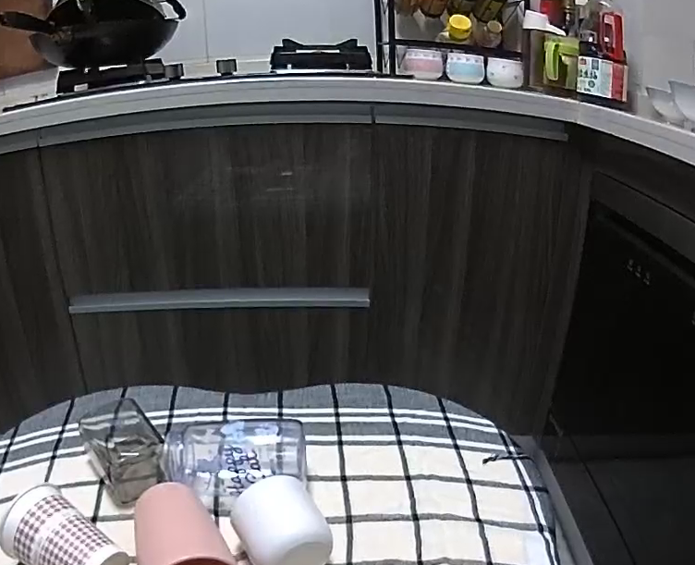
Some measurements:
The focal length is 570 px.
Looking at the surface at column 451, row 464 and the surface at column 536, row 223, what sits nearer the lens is the surface at column 451, row 464.
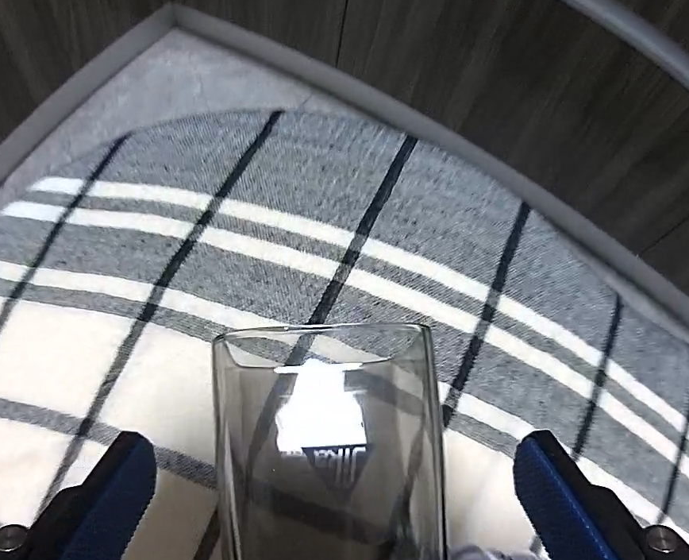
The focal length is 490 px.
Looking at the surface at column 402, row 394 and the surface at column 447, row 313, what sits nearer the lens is the surface at column 402, row 394.
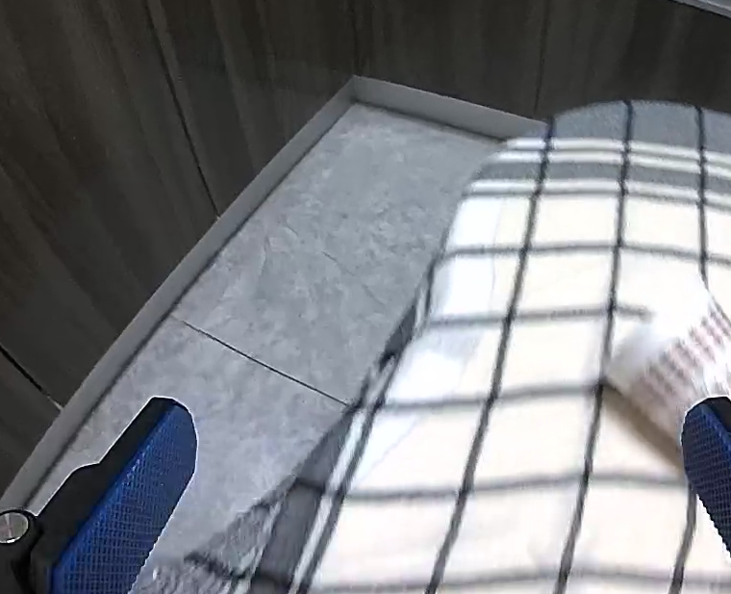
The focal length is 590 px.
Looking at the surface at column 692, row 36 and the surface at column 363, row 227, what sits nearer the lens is the surface at column 692, row 36.
